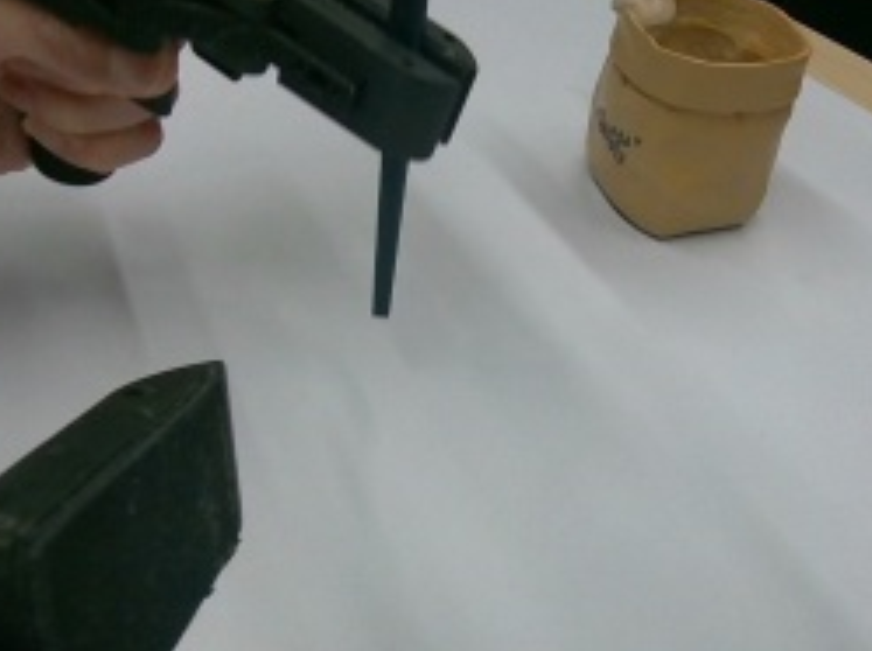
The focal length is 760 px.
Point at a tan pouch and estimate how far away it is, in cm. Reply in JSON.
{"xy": [698, 75], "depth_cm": 26.3}
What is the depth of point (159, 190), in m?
0.31
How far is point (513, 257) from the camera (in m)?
0.30
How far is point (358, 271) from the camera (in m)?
0.28
